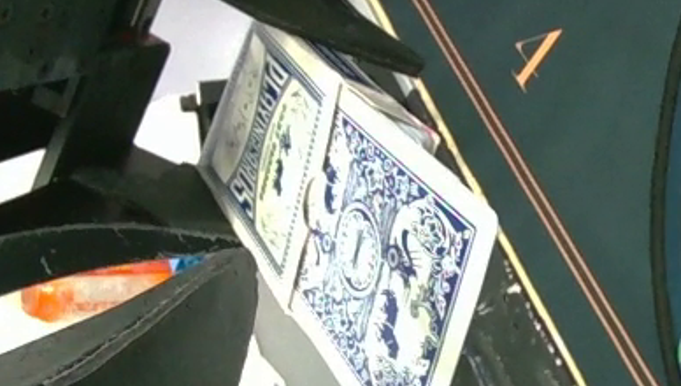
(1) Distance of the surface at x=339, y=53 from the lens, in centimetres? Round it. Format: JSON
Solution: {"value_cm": 23}
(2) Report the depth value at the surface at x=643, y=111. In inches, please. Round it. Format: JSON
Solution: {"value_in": 14}
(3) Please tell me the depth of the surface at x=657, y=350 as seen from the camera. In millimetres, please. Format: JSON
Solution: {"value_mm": 357}
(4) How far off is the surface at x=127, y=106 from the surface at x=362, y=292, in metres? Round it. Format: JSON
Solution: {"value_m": 0.10}
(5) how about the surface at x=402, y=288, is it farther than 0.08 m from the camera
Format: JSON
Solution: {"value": true}
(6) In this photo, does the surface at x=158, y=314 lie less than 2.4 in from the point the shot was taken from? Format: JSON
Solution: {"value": false}
